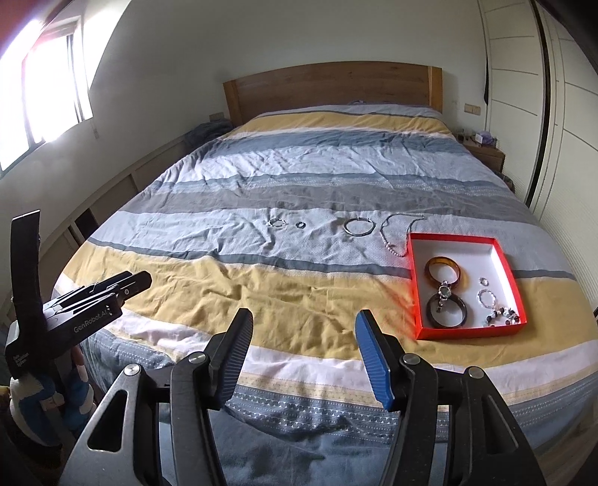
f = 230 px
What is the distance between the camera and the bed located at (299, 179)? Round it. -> 73 cm
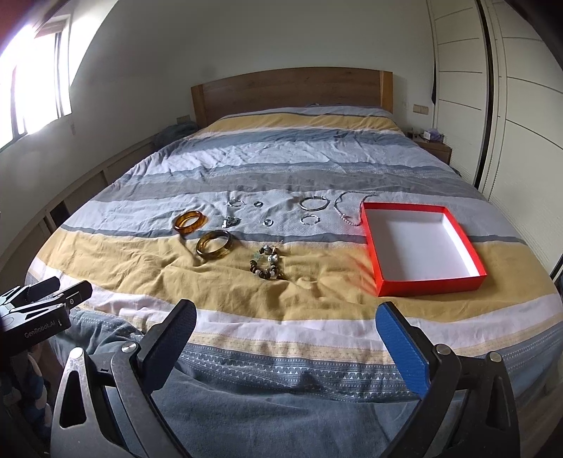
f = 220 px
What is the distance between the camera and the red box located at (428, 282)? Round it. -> 26 cm
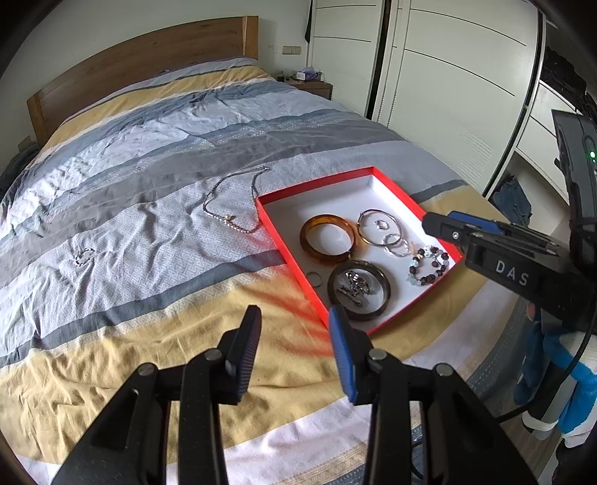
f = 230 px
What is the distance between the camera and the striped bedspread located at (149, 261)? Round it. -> 26 cm
